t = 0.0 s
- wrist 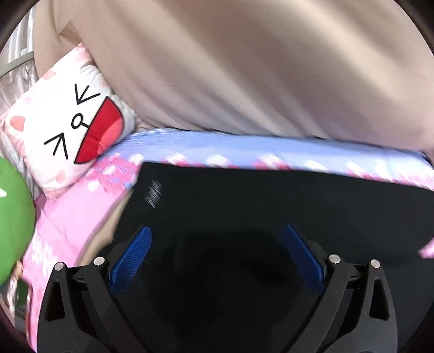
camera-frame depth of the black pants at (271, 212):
8.3 inches
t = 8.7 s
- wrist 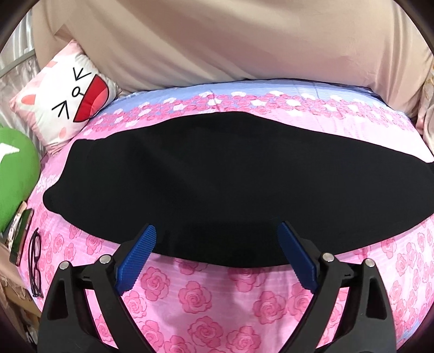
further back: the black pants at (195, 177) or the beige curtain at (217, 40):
The beige curtain
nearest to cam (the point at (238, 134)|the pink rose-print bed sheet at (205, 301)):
The pink rose-print bed sheet at (205, 301)
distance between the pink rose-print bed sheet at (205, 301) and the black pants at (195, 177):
5.6 inches
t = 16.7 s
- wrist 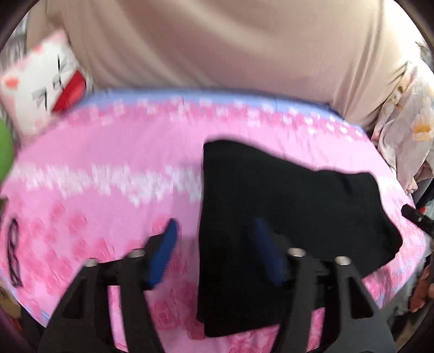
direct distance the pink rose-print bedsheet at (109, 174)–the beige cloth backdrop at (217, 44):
16.1 inches
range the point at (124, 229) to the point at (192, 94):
19.0 inches
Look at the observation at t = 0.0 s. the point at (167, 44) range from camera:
8.9 inches
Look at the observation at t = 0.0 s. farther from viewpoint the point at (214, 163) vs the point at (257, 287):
The point at (214, 163)
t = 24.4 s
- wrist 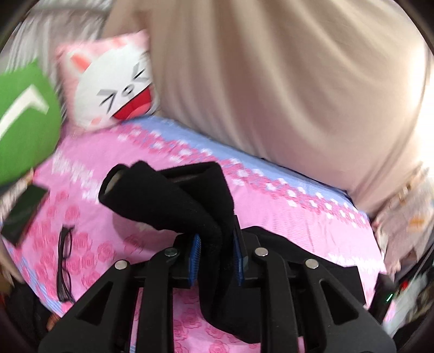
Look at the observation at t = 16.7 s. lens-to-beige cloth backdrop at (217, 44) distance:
13.5 inches
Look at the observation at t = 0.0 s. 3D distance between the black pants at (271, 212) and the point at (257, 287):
4.0 inches
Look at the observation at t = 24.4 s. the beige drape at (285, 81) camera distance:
15.7 inches
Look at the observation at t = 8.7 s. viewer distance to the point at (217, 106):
14.4 inches
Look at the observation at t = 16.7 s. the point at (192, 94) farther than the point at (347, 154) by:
5.6 inches
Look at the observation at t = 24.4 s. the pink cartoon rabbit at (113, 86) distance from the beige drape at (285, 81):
20.8 inches
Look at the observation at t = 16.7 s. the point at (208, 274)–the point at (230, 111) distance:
16.2 inches
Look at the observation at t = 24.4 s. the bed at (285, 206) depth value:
18.7 inches
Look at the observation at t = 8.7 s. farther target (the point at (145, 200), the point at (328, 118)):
The point at (328, 118)
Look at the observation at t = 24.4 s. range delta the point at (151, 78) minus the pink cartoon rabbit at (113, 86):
4.7 inches
